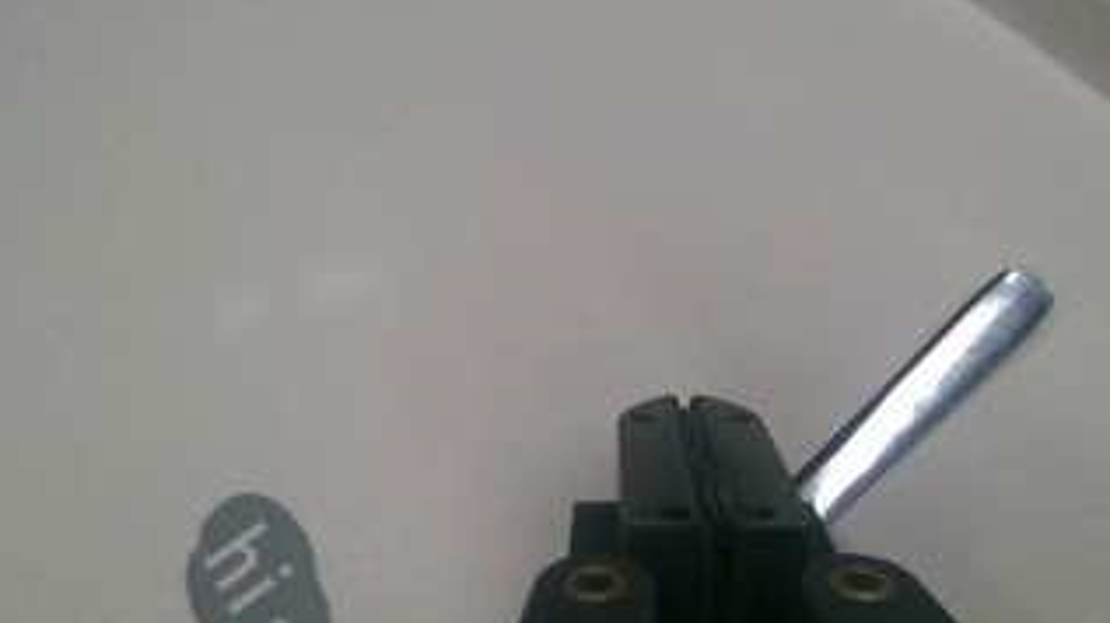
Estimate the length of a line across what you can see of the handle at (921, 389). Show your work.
Real span ~ 1.0 cm
Endpoints: (901, 369), (948, 416)
Apparent span = sqrt((948 - 901)**2 + (416 - 369)**2) = 66 px
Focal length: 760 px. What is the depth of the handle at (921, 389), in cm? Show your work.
Depth = focal length * real span / apparent span = 760 * 1.0 / 66 = 11.5 cm
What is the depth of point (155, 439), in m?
0.125
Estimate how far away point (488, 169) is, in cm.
14.9
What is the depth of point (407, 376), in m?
0.128
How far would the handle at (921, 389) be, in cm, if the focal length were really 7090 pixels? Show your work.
Depth = focal length * real span / apparent span = 7090 * 1.0 / 66 = 107.4 cm
